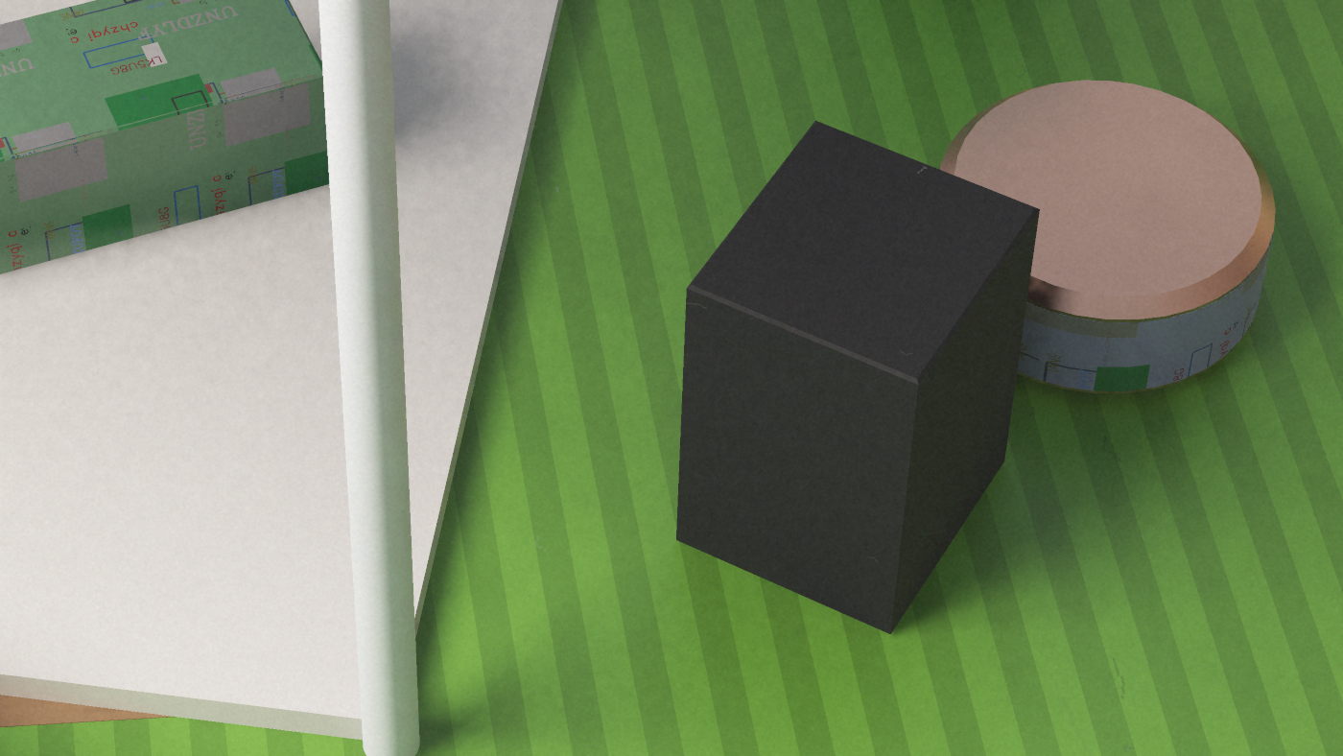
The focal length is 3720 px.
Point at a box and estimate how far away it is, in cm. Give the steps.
Position in the image: (851, 373)
Endpoints: (764, 577), (929, 165)
Size in pixels = sqrt((929 - 764)^2 + (577 - 165)^2) = 444 px
Physical size: about 10.7 cm
Depth = focal length * physical size / size in pixels = 3720 * 10.7 / 444 = 89.6 cm
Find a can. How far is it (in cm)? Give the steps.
Position in the image: (1125, 230)
Endpoints: (1069, 81), (1182, 381)
Size in pixels = sqrt((1182 - 1069)^2 + (381 - 81)^2) = 321 px
Physical size: about 8.6 cm
Depth = focal length * physical size / size in pixels = 3720 * 8.6 / 321 = 99.7 cm
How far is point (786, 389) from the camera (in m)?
0.837
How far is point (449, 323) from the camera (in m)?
0.932
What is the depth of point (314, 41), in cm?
100.1
